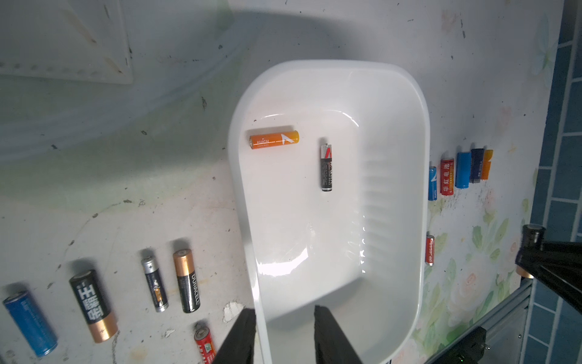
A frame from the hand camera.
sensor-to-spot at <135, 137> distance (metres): 0.144
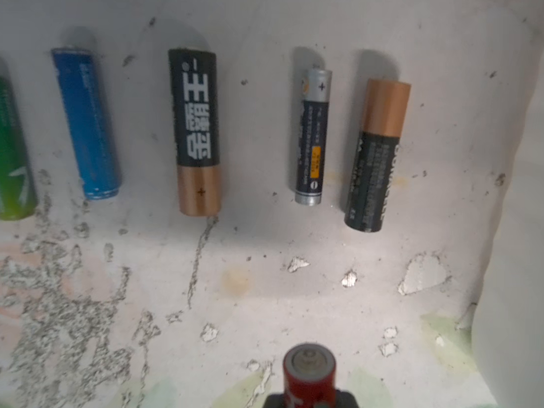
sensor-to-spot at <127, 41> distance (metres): 0.114
